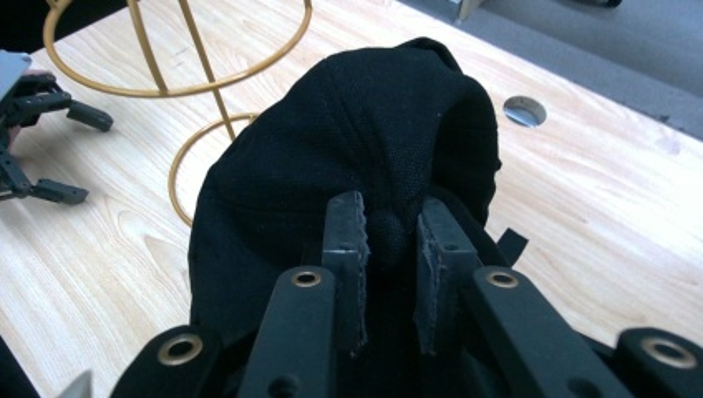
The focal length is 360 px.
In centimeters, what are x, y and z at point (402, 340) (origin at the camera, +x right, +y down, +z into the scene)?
(1.3, 3.7, 9.4)

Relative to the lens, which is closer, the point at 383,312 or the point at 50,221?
the point at 383,312

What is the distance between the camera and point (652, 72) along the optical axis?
4.371 ft

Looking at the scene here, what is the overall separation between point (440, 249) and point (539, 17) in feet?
5.91

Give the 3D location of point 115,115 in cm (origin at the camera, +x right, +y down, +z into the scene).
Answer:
(-27.6, -9.8, 41.9)

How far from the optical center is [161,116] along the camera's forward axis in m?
0.42

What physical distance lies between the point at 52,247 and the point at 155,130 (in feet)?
0.51

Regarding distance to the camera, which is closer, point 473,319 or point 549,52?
point 473,319

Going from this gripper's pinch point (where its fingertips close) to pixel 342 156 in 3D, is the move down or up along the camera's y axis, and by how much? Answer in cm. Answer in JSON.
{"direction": "up", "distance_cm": 1.9}

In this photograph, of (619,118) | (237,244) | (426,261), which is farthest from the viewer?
(619,118)

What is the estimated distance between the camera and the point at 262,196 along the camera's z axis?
0.13 m

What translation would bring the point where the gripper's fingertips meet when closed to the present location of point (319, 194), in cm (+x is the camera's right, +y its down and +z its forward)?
(-1.9, -0.8, 0.2)

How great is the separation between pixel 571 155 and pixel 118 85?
1.777ft

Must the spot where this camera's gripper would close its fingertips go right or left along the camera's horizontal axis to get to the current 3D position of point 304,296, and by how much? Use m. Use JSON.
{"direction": "left", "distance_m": 0.017}

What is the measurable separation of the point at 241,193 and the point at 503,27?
1.66 meters

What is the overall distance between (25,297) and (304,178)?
0.34 m

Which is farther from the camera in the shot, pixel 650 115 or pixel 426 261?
pixel 650 115

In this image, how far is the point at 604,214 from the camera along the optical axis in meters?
0.35

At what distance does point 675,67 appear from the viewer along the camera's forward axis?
134.2 centimetres

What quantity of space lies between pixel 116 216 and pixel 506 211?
0.38 meters

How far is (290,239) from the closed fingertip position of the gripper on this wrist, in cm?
3.3

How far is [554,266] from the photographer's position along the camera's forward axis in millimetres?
322

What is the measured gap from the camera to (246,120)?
0.41 metres

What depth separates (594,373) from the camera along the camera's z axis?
0.155 ft

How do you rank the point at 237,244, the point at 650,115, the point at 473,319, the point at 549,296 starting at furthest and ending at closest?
1. the point at 650,115
2. the point at 549,296
3. the point at 237,244
4. the point at 473,319

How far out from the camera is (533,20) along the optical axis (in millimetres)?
1498

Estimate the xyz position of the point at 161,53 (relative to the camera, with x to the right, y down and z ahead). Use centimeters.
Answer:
(-25.2, -19.3, 47.7)
